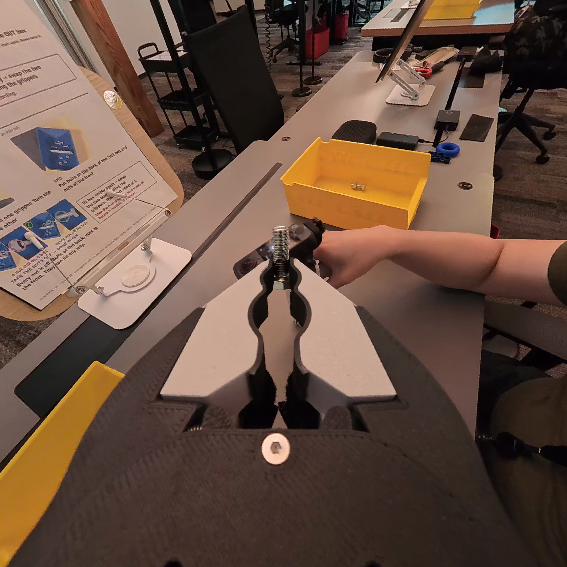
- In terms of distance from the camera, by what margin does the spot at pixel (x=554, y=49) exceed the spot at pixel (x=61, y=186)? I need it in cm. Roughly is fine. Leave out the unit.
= 99
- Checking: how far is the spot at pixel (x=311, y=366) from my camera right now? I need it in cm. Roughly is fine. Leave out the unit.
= 7
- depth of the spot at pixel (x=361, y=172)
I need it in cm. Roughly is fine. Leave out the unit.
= 64
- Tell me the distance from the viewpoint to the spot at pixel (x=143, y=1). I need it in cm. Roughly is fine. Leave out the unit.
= 372
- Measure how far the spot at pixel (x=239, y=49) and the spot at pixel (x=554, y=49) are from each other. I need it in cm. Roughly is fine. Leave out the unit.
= 178
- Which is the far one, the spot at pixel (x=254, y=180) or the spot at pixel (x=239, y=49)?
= spot at pixel (x=239, y=49)
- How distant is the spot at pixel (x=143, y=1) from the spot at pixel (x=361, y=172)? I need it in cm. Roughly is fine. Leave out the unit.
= 567
